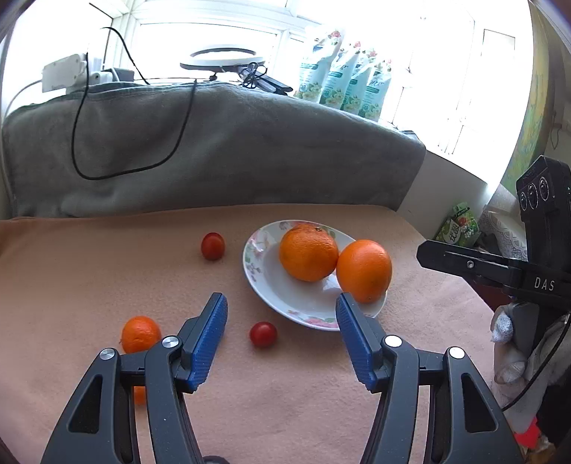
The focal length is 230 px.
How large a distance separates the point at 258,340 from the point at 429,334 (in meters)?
0.22

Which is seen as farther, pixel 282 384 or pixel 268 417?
pixel 282 384

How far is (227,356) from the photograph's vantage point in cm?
17.8

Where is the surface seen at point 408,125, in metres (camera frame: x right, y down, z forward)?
(0.873, -0.761, 1.321)

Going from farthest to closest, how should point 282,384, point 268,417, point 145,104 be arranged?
point 145,104, point 282,384, point 268,417

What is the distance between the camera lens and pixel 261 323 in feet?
0.65

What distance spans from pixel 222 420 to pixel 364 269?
0.630ft

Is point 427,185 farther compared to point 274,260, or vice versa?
point 427,185

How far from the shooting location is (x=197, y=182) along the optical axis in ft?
0.93

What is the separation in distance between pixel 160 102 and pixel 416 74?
1.61 m

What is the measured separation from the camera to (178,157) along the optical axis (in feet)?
0.86

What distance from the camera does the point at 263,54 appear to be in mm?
493

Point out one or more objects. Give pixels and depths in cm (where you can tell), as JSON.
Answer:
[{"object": "grey blanket", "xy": [212, 149], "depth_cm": 27.0}, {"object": "ring light", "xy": [223, 60]}, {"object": "cherry tomato", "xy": [263, 334], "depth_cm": 18.9}, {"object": "floral plate", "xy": [271, 288], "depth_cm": 23.8}, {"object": "black cable", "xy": [101, 177]}, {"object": "small mandarin", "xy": [140, 334], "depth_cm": 14.0}]

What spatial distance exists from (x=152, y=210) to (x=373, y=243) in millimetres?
294

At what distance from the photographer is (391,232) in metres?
0.43

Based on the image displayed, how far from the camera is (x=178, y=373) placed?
0.197 ft

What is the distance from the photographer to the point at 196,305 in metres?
0.21

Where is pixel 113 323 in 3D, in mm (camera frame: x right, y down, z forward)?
(-170, 89, 165)
